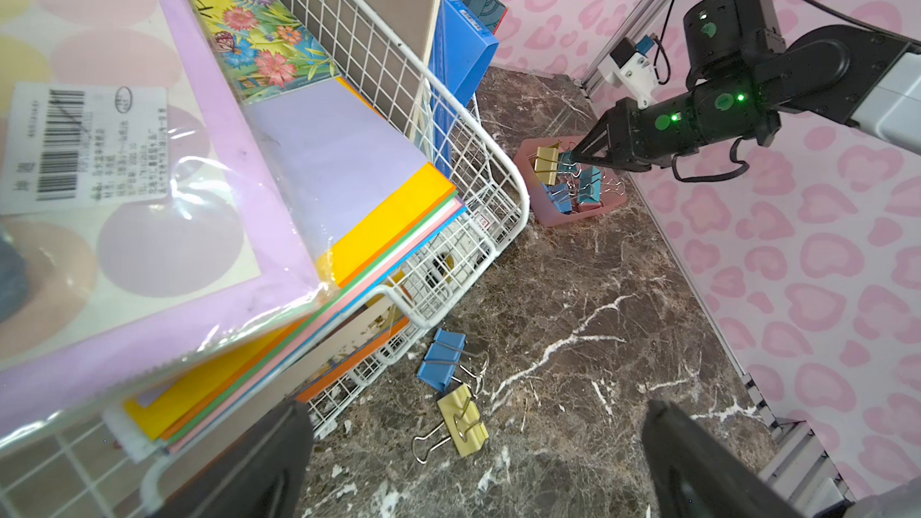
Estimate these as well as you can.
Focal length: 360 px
Q: Annotating this image, I draw a line starting at the gripper and ending at the marble at (583,315). Does it head left or right?
A: Right
Q: The blue binder clip at (441,364) is not as close as the marble at (583,315) to which side edge of the photo, right or left?
A: Right
